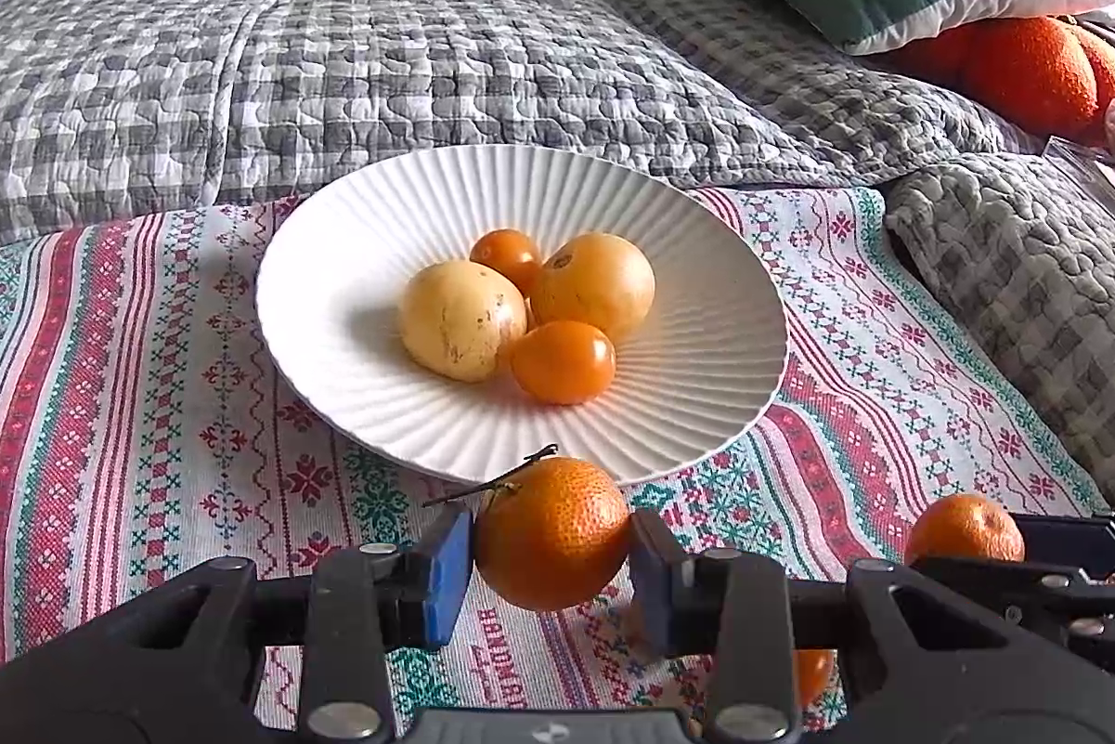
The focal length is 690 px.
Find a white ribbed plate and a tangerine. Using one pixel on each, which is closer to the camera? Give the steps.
White ribbed plate: pixel (701, 368), depth ≈ 26.5 cm
Tangerine: pixel (551, 536), depth ≈ 13.9 cm
Comparison: 13.9 < 26.5
Closer to the camera: tangerine
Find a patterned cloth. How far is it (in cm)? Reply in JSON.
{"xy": [67, 419], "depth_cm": 22.5}
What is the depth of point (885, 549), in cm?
23.8
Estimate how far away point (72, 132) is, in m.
0.295
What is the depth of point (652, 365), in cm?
27.6
